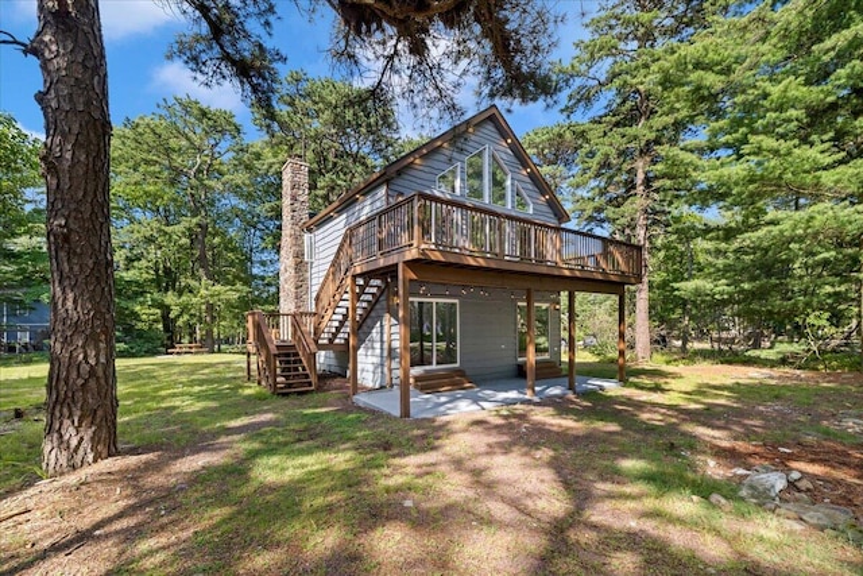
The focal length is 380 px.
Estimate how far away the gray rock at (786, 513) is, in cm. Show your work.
Endpoints: (774, 510), (799, 518)
Physical size ≈ 24.0 cm
Apparent size = √((799 − 774)² + (518 − 510)²) = 26 px
Distance = focal length × physical size / apparent size = 380 × 24.0 / 26 = 350.8 cm
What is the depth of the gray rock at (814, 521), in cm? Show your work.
Endpoints: (799, 515), (833, 524)
Physical size ≈ 31.6 cm
Apparent size = √((833 − 799)² + (524 − 515)²) = 35 px
Distance = focal length × physical size / apparent size = 380 × 31.6 / 35 = 343.1 cm
